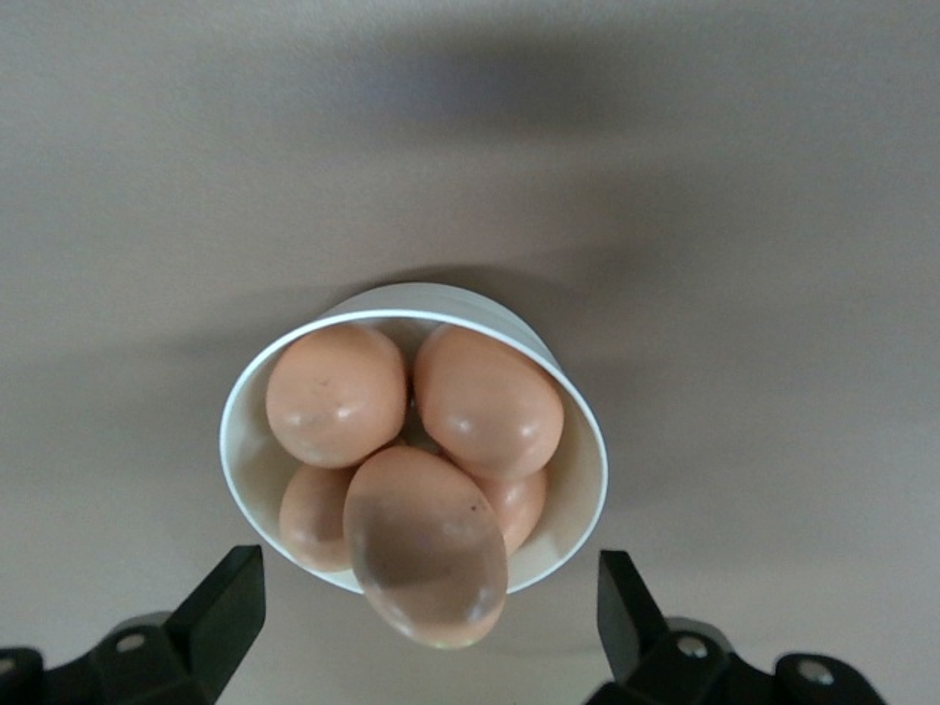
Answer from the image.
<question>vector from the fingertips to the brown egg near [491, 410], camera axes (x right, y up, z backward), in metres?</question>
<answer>(0.016, 0.044, 0.006)</answer>
